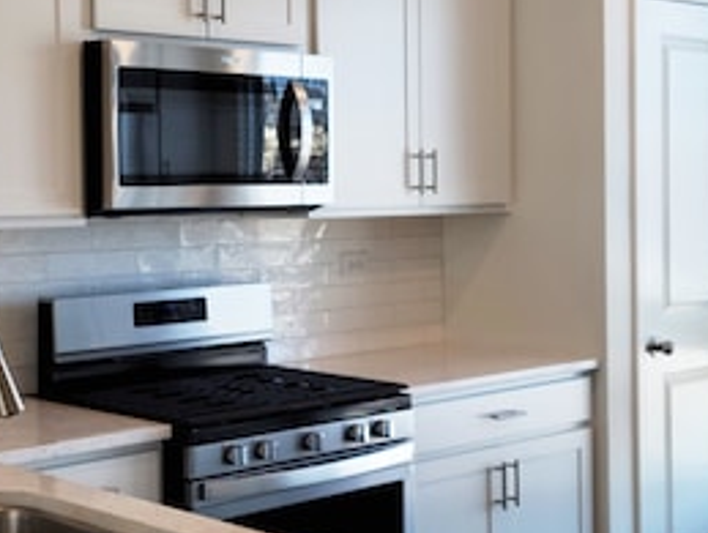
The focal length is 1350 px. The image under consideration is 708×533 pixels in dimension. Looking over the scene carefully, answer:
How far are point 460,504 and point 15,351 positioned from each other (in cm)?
123

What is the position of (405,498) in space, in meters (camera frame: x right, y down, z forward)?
(0.13, 0.57, 3.39)

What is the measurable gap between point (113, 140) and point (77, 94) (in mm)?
140

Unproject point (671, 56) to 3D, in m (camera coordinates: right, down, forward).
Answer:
(0.98, -0.66, 4.26)

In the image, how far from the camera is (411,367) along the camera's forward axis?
3828 mm

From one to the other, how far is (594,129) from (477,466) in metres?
1.08

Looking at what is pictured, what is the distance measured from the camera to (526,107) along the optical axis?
4233 millimetres

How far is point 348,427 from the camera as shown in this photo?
3.22m

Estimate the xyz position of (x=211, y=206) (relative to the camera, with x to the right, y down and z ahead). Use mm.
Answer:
(-348, -147, 3282)

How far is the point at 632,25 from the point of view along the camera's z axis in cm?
410

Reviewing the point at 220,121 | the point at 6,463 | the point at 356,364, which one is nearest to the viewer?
the point at 6,463

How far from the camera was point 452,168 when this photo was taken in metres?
4.06

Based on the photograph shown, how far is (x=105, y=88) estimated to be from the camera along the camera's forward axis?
9.98ft

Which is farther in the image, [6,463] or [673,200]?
[673,200]

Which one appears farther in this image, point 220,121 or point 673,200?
point 673,200

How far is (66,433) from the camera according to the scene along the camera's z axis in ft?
9.32

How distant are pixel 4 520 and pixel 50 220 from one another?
0.96 metres

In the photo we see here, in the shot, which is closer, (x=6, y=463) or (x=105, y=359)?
(x=6, y=463)

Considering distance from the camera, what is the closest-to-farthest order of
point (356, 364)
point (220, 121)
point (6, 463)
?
point (6, 463)
point (220, 121)
point (356, 364)

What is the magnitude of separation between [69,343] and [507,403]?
1221mm

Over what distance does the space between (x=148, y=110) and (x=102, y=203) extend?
25 centimetres

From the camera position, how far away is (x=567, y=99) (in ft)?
13.5

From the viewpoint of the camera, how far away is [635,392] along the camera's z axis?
13.6 ft
